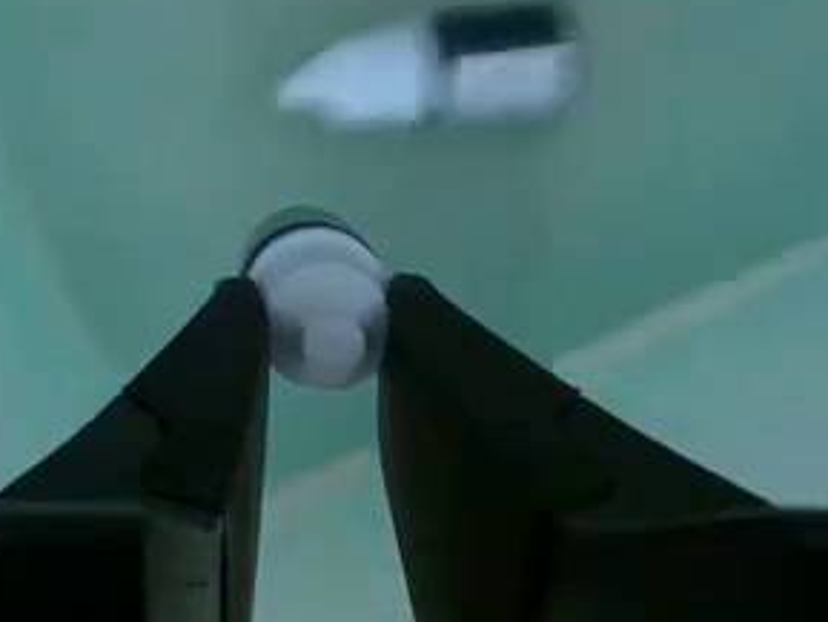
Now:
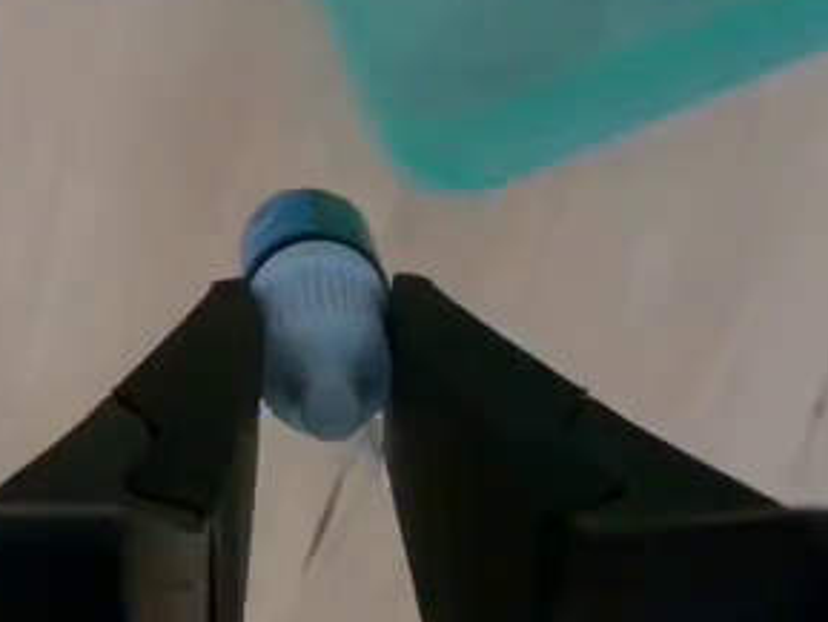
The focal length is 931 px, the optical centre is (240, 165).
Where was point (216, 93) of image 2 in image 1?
out of view
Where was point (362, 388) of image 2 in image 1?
on the gripper
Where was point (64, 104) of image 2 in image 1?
out of view
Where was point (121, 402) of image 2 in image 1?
on the gripper
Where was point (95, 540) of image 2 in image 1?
on the gripper
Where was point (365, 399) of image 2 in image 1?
on the gripper
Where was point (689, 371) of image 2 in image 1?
out of view
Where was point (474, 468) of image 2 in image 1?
on the gripper
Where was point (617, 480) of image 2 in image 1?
on the gripper
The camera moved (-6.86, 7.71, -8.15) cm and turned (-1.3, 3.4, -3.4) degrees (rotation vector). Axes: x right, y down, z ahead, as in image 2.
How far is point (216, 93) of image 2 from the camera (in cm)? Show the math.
Match in image 1: out of view, so can't triangulate
Depth ≈ 26.2 cm
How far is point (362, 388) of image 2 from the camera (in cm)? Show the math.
Match in image 1: it moves with the camera, so can't triangulate
Depth ≈ 10.0 cm
